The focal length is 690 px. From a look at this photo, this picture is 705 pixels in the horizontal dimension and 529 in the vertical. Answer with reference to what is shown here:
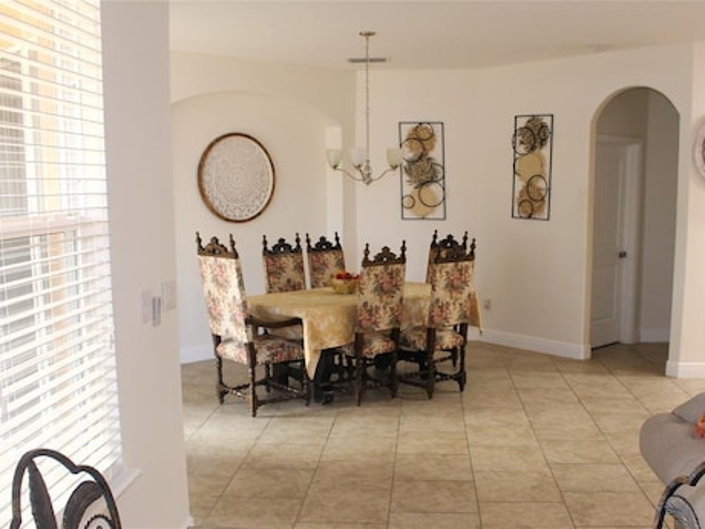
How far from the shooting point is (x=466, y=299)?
16.9ft

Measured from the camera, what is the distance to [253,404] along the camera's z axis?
4.78 metres

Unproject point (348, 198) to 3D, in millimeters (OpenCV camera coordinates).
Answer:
(-36, -650, 6812)

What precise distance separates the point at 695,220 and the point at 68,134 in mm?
4875

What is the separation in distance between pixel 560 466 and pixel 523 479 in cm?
29

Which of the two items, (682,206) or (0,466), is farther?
(682,206)

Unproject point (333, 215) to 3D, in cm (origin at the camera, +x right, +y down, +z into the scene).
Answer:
(-19, -49, 684)

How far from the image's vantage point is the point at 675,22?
458 cm

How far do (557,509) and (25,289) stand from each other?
8.70 ft

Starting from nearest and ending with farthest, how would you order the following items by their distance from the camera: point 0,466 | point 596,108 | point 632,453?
point 0,466
point 632,453
point 596,108

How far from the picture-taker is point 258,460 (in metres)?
4.04

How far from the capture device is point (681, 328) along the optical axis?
551 cm

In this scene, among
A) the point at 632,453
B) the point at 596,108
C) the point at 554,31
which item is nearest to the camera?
the point at 632,453

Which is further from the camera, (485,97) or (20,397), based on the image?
(485,97)

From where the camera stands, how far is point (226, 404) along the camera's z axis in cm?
508

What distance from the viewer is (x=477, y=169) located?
6751 millimetres

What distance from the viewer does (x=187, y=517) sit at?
3053mm

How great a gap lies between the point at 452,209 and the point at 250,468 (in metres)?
3.72

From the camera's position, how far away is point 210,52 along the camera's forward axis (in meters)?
5.77

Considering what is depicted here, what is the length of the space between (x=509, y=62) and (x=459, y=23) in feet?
5.52

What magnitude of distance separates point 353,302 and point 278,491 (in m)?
1.65

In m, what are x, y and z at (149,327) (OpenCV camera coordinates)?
(-0.75, 0.23, 2.60)

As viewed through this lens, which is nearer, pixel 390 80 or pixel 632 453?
pixel 632 453
